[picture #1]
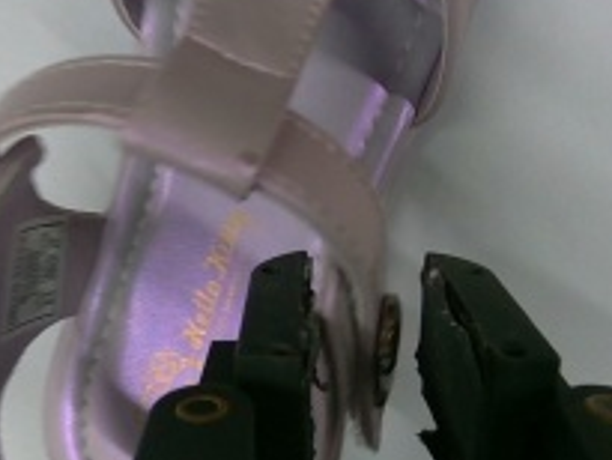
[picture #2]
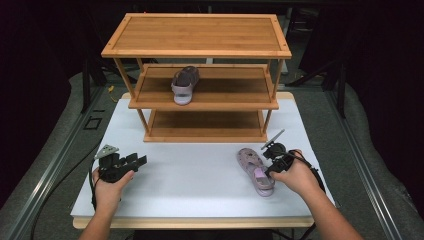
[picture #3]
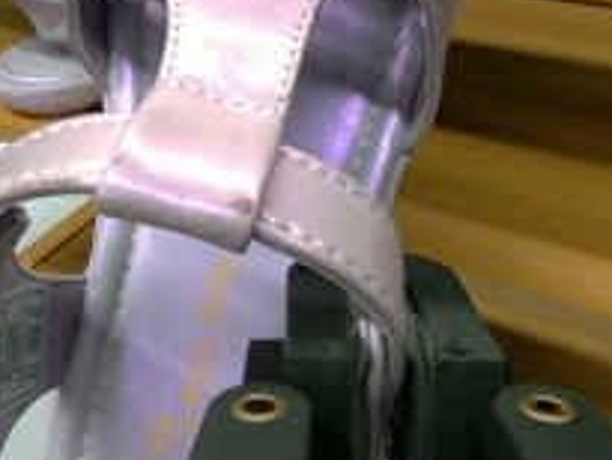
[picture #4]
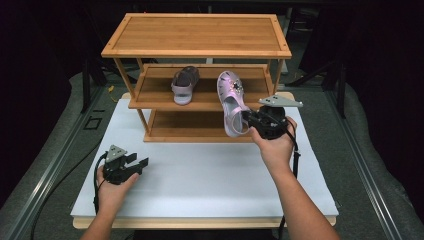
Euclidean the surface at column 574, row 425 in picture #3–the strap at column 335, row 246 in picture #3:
33 millimeters
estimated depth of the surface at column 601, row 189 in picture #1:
141 millimeters
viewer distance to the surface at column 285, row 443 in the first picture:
73 millimeters
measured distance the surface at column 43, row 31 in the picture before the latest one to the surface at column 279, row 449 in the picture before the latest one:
260 millimeters
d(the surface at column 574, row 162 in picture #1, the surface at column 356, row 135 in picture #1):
55 millimeters
